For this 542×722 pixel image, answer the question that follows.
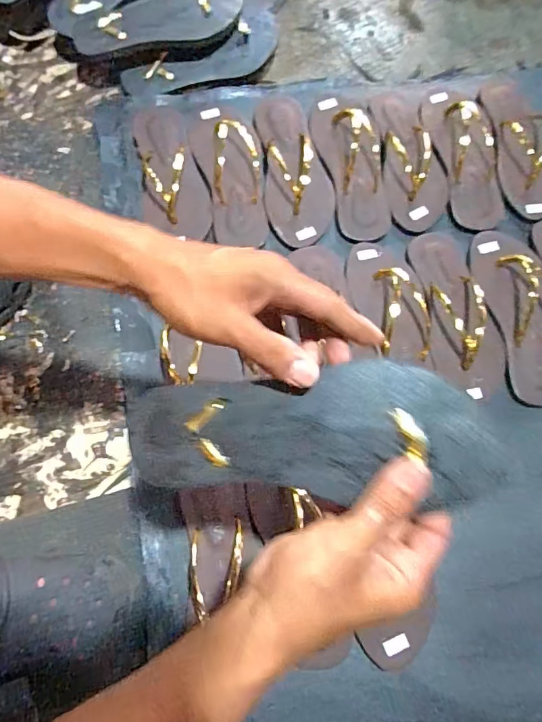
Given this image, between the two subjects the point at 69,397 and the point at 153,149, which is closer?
the point at 69,397

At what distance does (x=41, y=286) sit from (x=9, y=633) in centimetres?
38.7

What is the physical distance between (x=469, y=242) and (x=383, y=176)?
14.6cm

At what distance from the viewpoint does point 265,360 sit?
0.880 feet

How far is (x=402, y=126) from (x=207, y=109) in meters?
0.278

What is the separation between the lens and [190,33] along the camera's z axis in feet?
2.054

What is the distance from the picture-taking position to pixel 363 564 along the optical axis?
0.807 feet

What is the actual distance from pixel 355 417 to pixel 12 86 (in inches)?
28.86

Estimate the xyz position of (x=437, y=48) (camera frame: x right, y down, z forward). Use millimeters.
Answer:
(259, -485, 718)

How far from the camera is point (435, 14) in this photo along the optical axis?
0.748 metres

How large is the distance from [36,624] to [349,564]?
13.74 inches

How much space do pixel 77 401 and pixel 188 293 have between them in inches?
13.42

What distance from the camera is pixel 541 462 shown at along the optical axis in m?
0.550

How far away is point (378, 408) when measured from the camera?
0.279m

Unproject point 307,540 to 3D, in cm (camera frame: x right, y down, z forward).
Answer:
(2.0, 10.2, 25.3)

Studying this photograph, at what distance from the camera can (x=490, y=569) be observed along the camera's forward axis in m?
0.515

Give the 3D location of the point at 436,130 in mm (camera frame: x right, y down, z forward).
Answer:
(234, -327, 653)

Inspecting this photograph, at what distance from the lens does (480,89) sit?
26.92 inches

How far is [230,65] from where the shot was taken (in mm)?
663

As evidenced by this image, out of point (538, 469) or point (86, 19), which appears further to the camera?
point (86, 19)

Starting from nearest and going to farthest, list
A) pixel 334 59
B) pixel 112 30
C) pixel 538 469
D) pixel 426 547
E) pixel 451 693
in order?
1. pixel 426 547
2. pixel 451 693
3. pixel 538 469
4. pixel 112 30
5. pixel 334 59

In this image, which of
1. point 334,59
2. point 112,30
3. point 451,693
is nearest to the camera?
point 451,693

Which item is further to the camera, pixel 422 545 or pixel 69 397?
pixel 69 397
